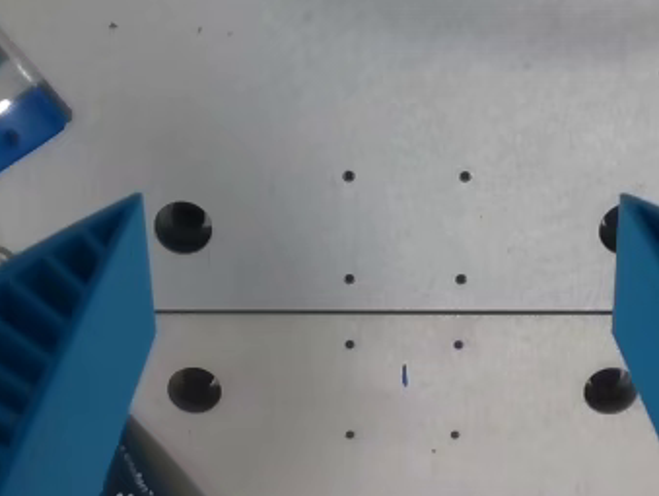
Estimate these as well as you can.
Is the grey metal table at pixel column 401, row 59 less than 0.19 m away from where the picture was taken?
Nope.
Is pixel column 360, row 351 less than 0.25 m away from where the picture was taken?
Nope.
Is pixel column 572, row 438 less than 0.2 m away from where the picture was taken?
Nope.
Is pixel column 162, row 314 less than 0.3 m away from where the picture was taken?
Nope.
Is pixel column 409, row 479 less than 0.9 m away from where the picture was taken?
Yep.
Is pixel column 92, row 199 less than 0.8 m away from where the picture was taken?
Yep.
